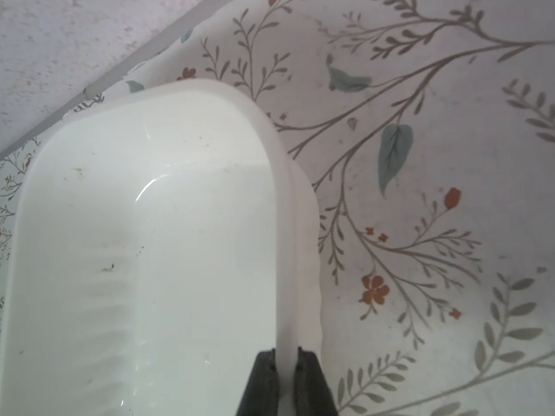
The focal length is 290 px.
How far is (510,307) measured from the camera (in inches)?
4.39

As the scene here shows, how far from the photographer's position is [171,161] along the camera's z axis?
0.189 metres

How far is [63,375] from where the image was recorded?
175 millimetres

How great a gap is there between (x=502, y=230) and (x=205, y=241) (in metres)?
0.150

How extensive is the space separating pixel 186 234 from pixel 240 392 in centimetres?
9.1

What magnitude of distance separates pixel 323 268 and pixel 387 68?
10.0 centimetres

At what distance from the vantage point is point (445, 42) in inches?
5.19

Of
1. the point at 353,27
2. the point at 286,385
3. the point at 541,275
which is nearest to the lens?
the point at 286,385

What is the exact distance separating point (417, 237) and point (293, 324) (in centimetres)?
7.3

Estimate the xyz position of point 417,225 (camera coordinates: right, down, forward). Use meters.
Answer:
(0.064, 0.007, 0.130)

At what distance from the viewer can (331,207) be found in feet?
0.496

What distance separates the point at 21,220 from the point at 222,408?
0.149m

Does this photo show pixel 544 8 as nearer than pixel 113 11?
Yes

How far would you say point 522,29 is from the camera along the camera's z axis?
11.8 cm

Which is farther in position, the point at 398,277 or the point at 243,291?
the point at 243,291

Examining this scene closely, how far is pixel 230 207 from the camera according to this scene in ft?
0.578

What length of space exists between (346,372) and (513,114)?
5.09 inches

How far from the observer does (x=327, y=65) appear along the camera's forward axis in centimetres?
16.0

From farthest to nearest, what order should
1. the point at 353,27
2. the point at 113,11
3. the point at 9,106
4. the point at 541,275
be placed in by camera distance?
the point at 9,106
the point at 113,11
the point at 353,27
the point at 541,275

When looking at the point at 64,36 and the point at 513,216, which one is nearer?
the point at 513,216

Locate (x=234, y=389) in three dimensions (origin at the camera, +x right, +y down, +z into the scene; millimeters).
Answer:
(-24, 94, 164)

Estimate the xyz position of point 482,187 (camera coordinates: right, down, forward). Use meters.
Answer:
(0.086, -0.008, 0.120)

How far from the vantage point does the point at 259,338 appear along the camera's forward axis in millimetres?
162
